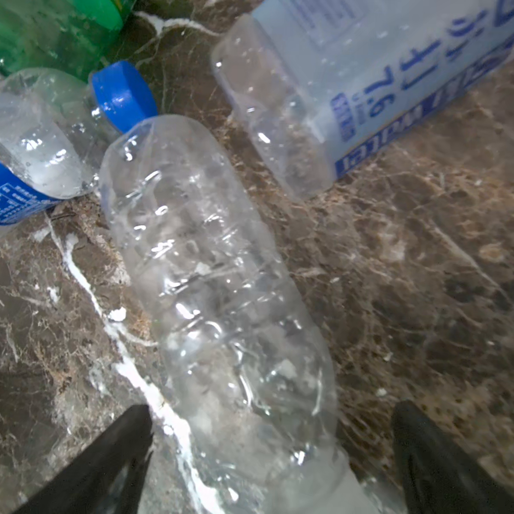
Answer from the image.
How far forward until the jaws are level with the blue-capped bottle located at x=13, y=157 (centimetres)? Tell me briefly.

Around 8 cm to go.

Give the two-axis move, ignoring depth, that centers the gripper on the blue-capped bottle located at x=13, y=157. [centimetres] Reply in plain English.

Needs 12 cm to the left and 6 cm up to point at the blue-capped bottle located at x=13, y=157.

